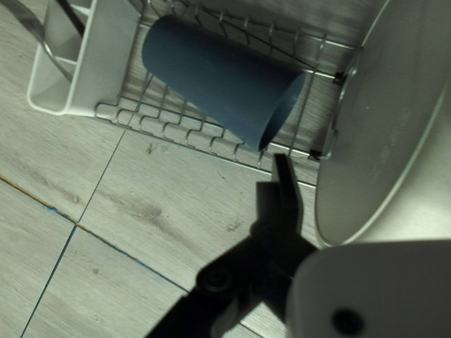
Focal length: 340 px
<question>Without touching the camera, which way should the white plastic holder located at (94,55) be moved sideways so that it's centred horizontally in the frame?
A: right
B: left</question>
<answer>A</answer>
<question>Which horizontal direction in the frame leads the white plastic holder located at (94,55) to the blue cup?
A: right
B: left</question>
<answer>A</answer>
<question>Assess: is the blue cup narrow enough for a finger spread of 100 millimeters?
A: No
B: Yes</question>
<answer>B</answer>
